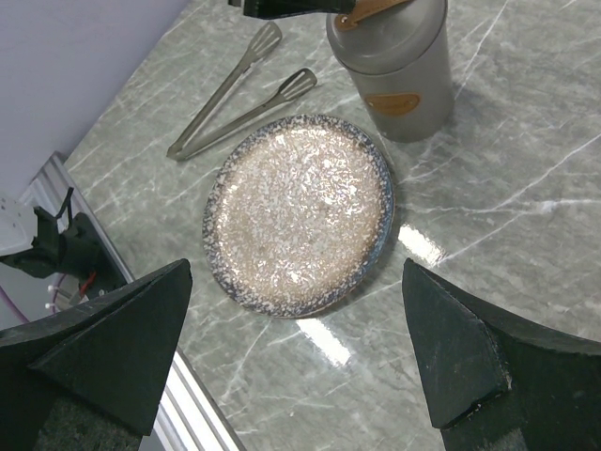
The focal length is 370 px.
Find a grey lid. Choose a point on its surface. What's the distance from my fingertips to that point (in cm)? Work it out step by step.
Where the fingertips would meet: pixel (294, 269), depth ≈ 14.9 cm
Grey lid: pixel (389, 39), depth ≈ 31.7 cm
Ahead = object depth - fingertip depth = 31.7 - 14.9 = 16.8 cm
Right of the fingertips ≈ 7.6 cm
Down from the fingertips ≈ -17.7 cm
Straight-line distance = √(ahead² + right² + down²) = √(16.8² + 7.6² + (-17.7)²) = 25.6 cm
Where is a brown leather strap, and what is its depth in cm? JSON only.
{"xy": [343, 25], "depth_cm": 33.5}
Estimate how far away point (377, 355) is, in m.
0.409
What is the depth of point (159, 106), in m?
0.681
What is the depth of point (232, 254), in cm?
51.2
